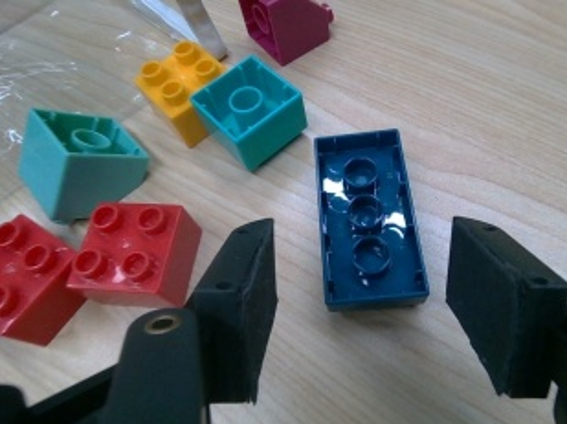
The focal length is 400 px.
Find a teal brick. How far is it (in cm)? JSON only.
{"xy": [77, 164], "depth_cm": 13.7}
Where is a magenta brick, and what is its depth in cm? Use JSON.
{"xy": [289, 28], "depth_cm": 17.4}
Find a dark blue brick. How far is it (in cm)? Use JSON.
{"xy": [369, 217], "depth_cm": 13.7}
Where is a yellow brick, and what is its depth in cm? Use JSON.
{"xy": [180, 83], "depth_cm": 15.5}
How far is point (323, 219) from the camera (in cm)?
13.5
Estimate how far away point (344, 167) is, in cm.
14.1
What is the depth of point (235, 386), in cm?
7.1
